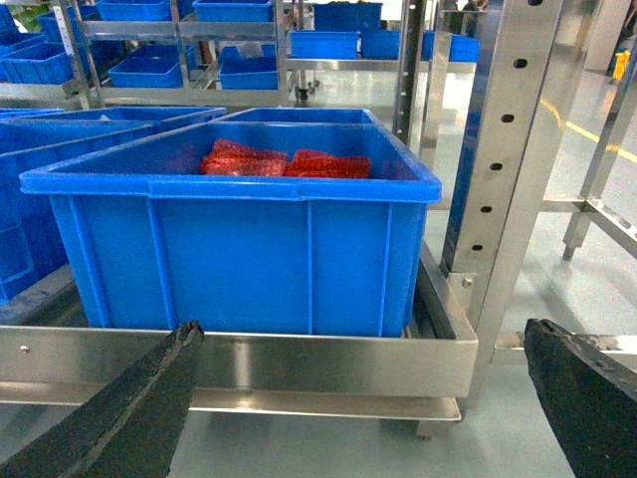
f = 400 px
What is the depth value of the floor seen at (556,130)?
=> 416 millimeters
How long would a straight line from pixel (128,433) to the floor seen at (556,130) be?
=> 469 millimeters
Which of pixel (128,433) and pixel (107,196) is the camera farther from?
=> pixel (107,196)
How far back from the lens is pixel (61,210)?
=> 339 millimeters
Does pixel (355,349) or pixel (538,169) sit farther from the camera?
=> pixel (538,169)
